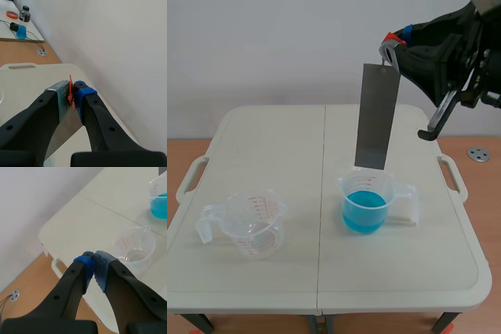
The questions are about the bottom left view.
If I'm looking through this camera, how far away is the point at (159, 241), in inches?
14.4 in or so.

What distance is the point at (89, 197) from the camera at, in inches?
23.0 in.

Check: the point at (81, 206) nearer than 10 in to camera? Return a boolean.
False

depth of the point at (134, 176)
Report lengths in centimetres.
53.7 cm from the camera.

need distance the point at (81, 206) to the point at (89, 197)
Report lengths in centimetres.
Approximately 5.2 cm.

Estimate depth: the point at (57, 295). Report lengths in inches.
Looks like 2.7 in.

